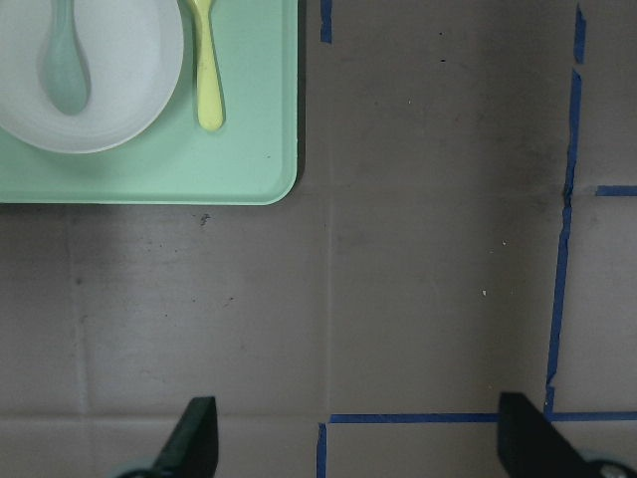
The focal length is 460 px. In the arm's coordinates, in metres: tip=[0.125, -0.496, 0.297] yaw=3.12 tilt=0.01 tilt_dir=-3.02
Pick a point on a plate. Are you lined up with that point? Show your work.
Plate: at (129, 59)
Where the gripper would land: (330, 270)
Gap right in the picture ≈ -0.181 m
Gap up in the picture ≈ 0.201 m
Picture right, in the arm's axes = (cos(yaw), sin(yaw)) = (cos(3.12), sin(3.12)) = (-1.000, 0.022)
Picture up, in the arm's axes = (-sin(yaw), cos(yaw)) = (-0.022, -1.000)
Move = gap right × picture right + gap up × picture up = -0.181 × (-1.000, 0.022) + 0.201 × (-0.022, -1.000) = (0.177, -0.205) m
Goal = tip + move = (0.125, -0.496) + (0.177, -0.205) = (0.302, -0.701) m
Length of the move = √(0.177² + (-0.205)²) = 0.271 m
Lined up (within 0.02 m)? 0.271 ≥ 0.02, so no
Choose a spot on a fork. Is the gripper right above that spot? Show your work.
Fork: at (205, 71)
Where the gripper would land: (330, 270)
Gap right in the picture ≈ -0.112 m
Gap up in the picture ≈ 0.189 m
Picture right, in the arm's axes = (cos(yaw), sin(yaw)) = (cos(3.12), sin(3.12)) = (-1.000, 0.022)
Picture up, in the arm's axes = (-sin(yaw), cos(yaw)) = (-0.022, -1.000)
Move = gap right × picture right + gap up × picture up = -0.112 × (-1.000, 0.022) + 0.189 × (-0.022, -1.000) = (0.108, -0.191) m
Goal = tip + move = (0.125, -0.496) + (0.108, -0.191) = (0.233, -0.687) m
Length of the move = √(0.108² + (-0.191)²) = 0.219 m
Lined up (within 0.02 m)? 0.219 ≥ 0.02, so no
